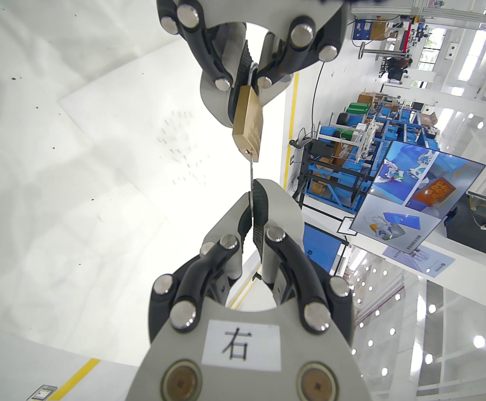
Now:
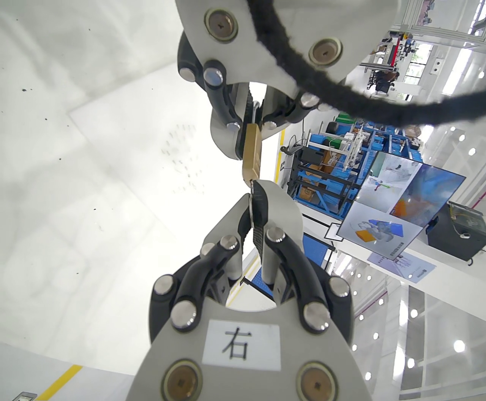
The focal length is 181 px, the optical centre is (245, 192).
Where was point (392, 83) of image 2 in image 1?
[405, 70]
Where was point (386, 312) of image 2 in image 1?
[403, 308]
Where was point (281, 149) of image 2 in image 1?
[290, 142]
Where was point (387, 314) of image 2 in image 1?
[404, 310]
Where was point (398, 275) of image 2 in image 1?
[415, 269]
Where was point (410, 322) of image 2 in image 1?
[428, 318]
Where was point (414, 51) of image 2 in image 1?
[426, 35]
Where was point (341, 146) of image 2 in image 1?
[353, 137]
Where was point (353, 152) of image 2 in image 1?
[365, 143]
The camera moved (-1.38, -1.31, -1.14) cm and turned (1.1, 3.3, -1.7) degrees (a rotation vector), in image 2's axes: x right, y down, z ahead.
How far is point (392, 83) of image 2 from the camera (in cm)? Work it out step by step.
Same point in image 1: (405, 70)
Lens distortion: too large to triangulate
Depth by eye ~ 547.2 cm
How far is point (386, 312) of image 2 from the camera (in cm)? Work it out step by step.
Same point in image 1: (403, 308)
Lens distortion: too large to triangulate
Depth by eye ~ 553.3 cm
